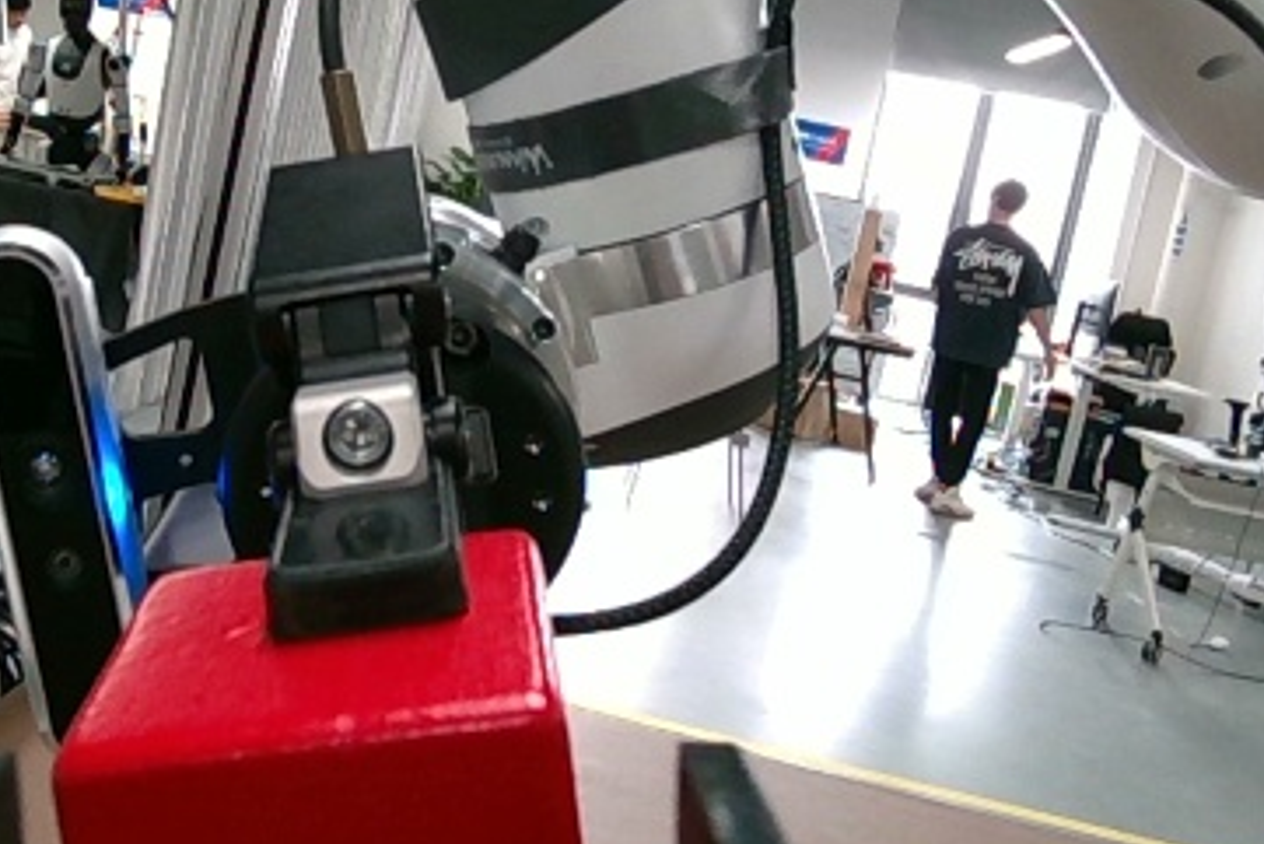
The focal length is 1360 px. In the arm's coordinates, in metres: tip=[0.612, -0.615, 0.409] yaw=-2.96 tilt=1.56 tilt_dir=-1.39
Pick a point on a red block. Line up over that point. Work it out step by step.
Red block: pixel (323, 835)
Where the gripper would land: (353, 794)
Gap right in the image ≈ -0.003 m
Gap up in the image ≈ -0.022 m
Image right, in the arm's axes = (cos(yaw), sin(yaw)) = (cos(-2.96), sin(-2.96)) = (-0.984, -0.181)
Image up, in the arm's axes = (-sin(yaw), cos(yaw)) = (0.181, -0.984)
Move = gap right · image right + gap up · image up = -0.003 · (-0.984, -0.181) + (-0.022) · (0.181, -0.984) = (-0.001, 0.022) m
Goal = tip + move = (0.612, -0.615) + (-0.001, 0.022) = (0.611, -0.593) m
Distance to move = √((-0.001)² + 0.022²) = 0.022 m
Lined up already (within 0.02 m)? 0.022 ≥ 0.02, so no
